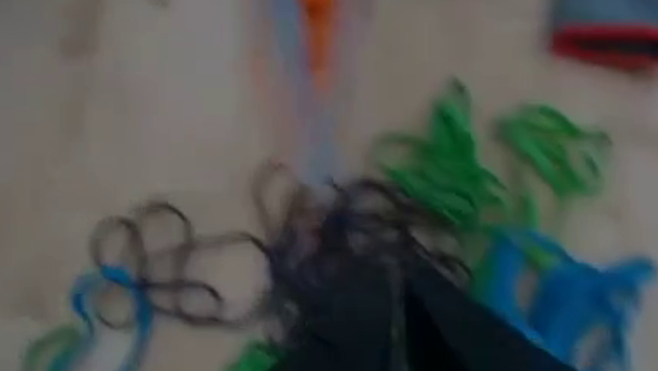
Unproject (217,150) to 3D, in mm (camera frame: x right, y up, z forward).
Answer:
(-63, 20, 315)

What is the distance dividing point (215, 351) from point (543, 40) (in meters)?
0.270

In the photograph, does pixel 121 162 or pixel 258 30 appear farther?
pixel 258 30

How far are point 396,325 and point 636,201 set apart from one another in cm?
15.7

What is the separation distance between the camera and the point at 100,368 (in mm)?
266

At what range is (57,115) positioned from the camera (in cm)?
32.3

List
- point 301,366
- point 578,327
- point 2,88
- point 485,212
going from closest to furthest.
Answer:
point 301,366
point 578,327
point 485,212
point 2,88

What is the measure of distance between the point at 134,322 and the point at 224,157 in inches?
3.90

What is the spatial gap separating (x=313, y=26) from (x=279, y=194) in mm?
116

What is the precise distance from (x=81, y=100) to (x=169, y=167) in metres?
0.070

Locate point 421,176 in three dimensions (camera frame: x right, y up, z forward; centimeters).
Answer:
(5.1, 0.5, 30.7)

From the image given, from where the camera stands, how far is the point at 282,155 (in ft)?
1.031

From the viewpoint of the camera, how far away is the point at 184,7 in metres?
0.356

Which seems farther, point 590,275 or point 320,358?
point 590,275

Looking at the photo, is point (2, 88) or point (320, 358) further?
point (2, 88)

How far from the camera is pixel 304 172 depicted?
0.310 m

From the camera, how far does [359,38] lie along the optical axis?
0.349 meters

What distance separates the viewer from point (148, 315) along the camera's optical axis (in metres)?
0.275

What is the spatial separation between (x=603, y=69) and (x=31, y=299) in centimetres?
35.1

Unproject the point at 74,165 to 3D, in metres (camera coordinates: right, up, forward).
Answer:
(-0.140, 0.011, 0.310)

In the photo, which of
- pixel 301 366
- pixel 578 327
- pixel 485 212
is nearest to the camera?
pixel 301 366

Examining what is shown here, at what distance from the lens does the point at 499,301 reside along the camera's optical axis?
264 mm

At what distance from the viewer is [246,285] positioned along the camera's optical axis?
0.284m
